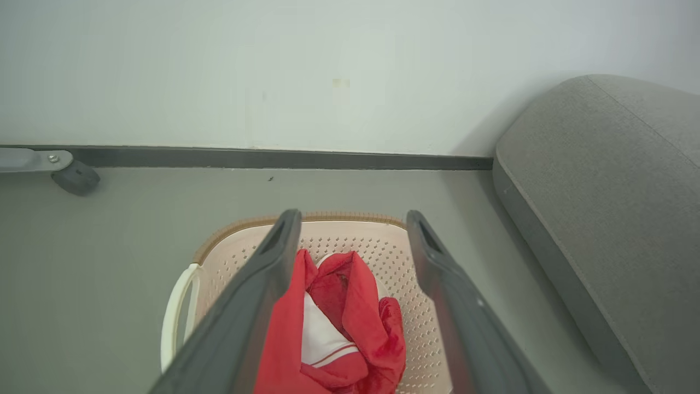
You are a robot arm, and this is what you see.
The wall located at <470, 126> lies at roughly 61 centimetres from the camera.
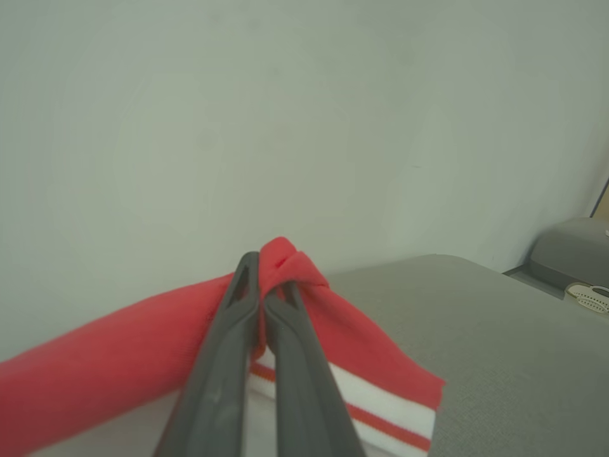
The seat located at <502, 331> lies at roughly 54 centimetres from the camera.
